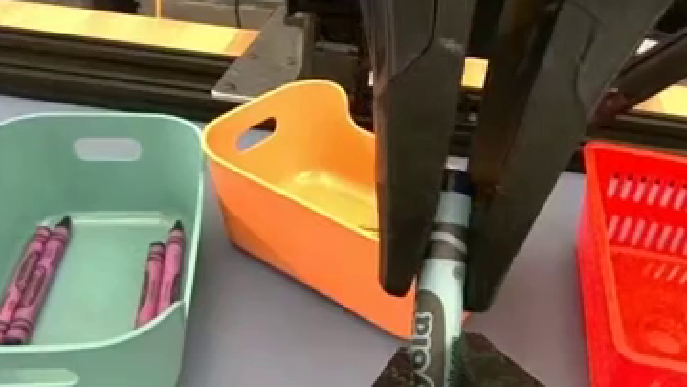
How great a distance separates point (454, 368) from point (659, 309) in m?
0.262

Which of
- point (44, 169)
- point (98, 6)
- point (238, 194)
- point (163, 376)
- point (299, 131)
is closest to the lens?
point (163, 376)

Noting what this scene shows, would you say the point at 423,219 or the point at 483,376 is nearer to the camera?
the point at 483,376

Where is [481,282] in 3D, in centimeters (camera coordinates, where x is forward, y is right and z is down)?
(10.7, 2.4, 1.6)

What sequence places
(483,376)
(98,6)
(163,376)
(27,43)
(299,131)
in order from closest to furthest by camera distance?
(483,376)
(163,376)
(299,131)
(27,43)
(98,6)

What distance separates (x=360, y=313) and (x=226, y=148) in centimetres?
11.1

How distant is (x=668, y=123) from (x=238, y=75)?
12.11 inches

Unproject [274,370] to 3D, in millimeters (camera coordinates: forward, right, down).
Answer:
(262, -30, 77)

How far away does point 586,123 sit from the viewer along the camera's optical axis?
0.336 feet

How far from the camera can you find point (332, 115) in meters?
0.366

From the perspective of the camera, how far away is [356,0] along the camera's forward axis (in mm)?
381

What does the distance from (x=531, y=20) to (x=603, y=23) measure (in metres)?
0.013

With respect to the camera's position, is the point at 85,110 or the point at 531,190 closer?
the point at 531,190

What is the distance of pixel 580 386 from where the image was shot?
26.5 cm

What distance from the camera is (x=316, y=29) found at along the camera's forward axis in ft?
1.318

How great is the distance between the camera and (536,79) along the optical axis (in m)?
0.100

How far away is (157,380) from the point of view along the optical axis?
224 millimetres

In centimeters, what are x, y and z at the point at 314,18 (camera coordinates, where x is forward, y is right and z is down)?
(39.8, -1.8, -10.8)

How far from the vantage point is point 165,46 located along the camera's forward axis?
49.0 cm

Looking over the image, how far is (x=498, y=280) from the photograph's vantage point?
0.108 m

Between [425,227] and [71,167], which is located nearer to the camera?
[425,227]

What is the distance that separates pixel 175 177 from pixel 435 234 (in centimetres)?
24.1

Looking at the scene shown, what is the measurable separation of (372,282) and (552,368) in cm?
9.2
